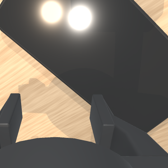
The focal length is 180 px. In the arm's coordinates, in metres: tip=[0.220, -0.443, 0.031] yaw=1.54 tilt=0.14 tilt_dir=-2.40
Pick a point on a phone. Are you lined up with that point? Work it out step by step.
Phone: at (98, 52)
Spot straight below the gripper: (60, 88)
Gap right in the image ≈ 0.026 m
Gap up in the image ≈ 0.031 m
Image right, in the arm's axes = (cos(yaw), sin(yaw)) = (cos(1.54), sin(1.54)) = (0.031, 1.000)
Image up, in the arm's axes = (-sin(yaw), cos(yaw)) = (-1.000, 0.031)
Move = gap right * image right + gap up * image up = 0.026 * (0.031, 1.000) + 0.031 * (-1.000, 0.031) = (-0.030, 0.027) m
Target = tip + move = (0.220, -0.443) + (-0.030, 0.027) = (0.190, -0.416) m
Distance to move = sqrt((-0.030)^2 + 0.027^2) = 0.040 m
Lined up (within 0.02 m)? 0.040 >= 0.02, so no
